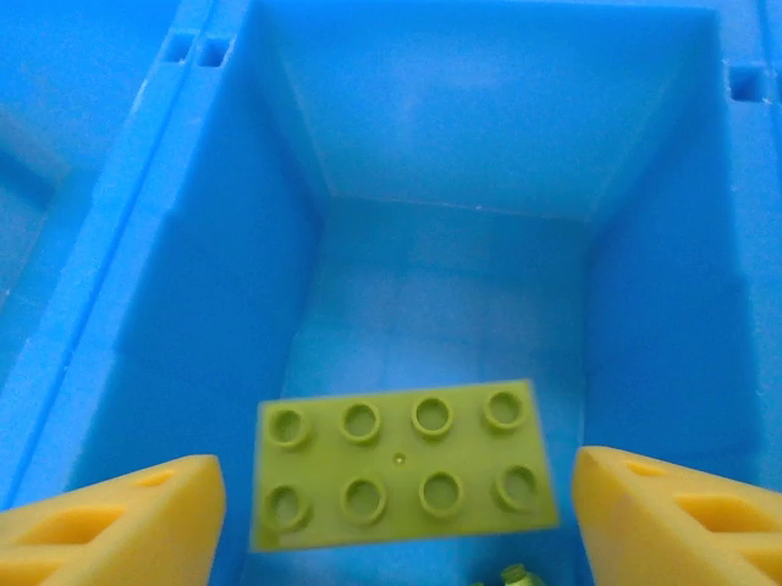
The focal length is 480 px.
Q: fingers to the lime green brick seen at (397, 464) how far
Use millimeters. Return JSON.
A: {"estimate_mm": 4}
